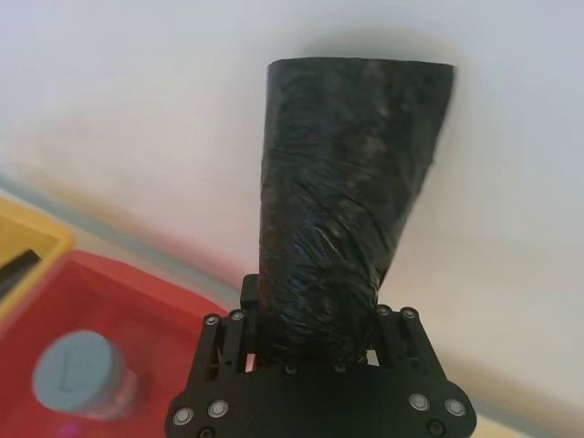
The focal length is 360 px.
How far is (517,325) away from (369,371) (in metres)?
0.13

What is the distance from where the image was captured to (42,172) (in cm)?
36.9

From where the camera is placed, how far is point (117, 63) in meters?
0.19

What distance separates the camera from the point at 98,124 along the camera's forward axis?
0.823 ft

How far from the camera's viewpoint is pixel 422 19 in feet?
0.35

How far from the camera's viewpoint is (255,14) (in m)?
0.13

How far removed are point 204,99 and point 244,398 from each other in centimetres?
14.0

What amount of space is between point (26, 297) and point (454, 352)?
327 millimetres

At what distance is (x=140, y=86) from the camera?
0.20 meters

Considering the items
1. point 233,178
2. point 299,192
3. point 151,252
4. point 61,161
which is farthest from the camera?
point 151,252

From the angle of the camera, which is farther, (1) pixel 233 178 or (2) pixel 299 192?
(1) pixel 233 178

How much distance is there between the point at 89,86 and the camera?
22.1 centimetres

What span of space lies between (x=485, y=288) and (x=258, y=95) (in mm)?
149

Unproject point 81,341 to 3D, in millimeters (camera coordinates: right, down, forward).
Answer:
(-146, 84, 244)

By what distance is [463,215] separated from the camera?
0.15m

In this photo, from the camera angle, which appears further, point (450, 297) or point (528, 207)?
point (450, 297)

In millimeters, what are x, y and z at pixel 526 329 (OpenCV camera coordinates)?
(127, 61, 194)

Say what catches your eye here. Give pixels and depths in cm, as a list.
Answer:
- garbage bag [351, 192]: 12.2 cm
